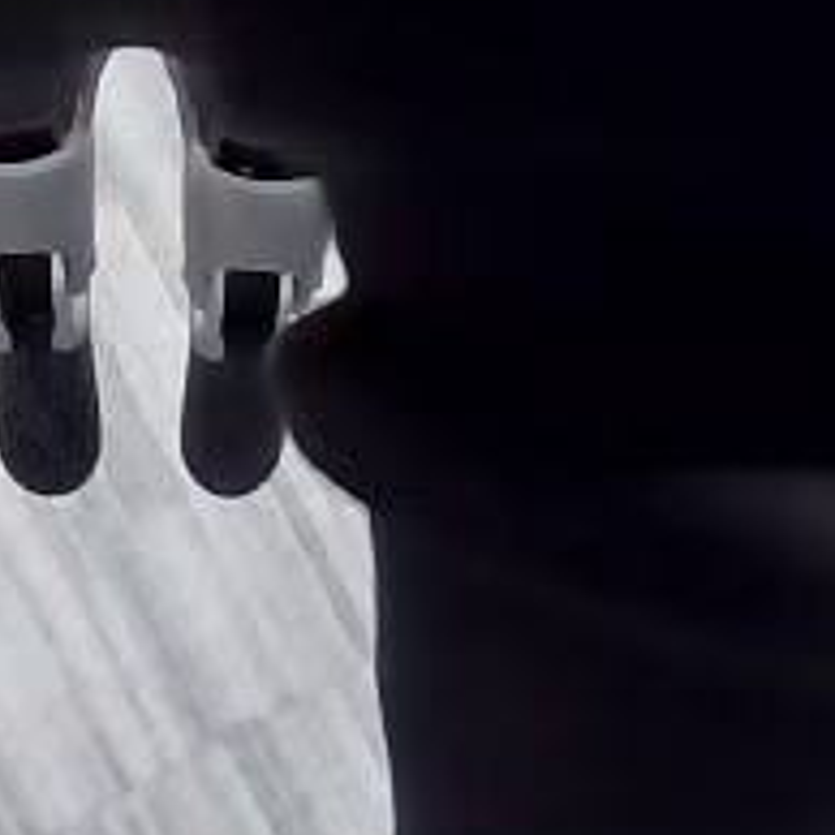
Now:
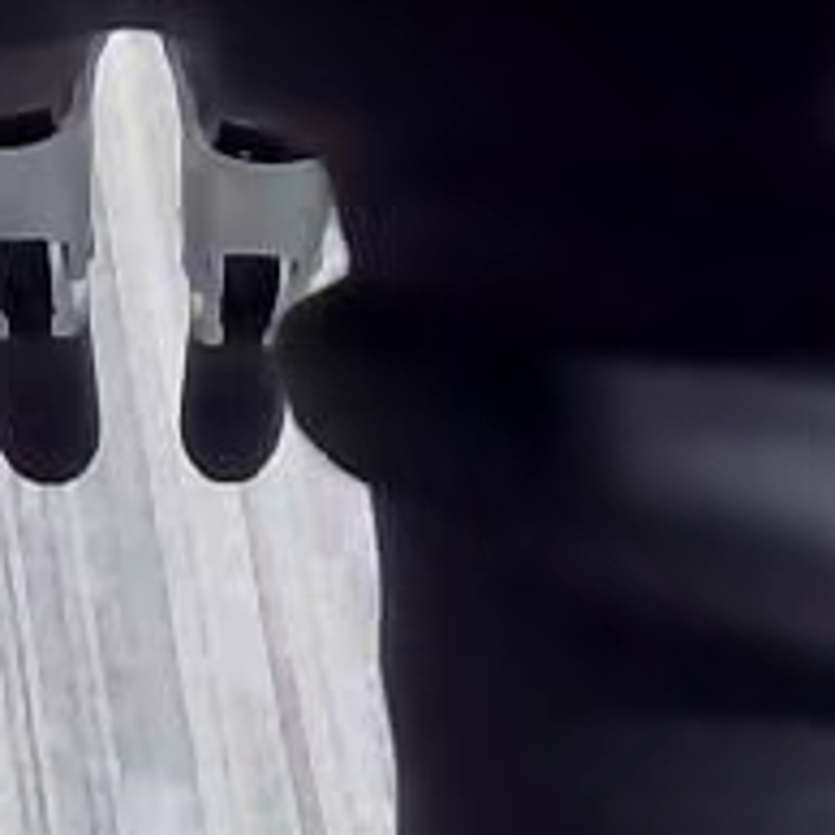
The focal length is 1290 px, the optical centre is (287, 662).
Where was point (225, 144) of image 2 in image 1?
on the gripper
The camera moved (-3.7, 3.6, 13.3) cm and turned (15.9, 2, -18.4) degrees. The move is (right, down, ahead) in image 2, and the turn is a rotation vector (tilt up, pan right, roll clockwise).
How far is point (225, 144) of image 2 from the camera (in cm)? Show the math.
Same point in image 1: it moves with the camera, so can't triangulate
Depth by eye ~ 11.9 cm
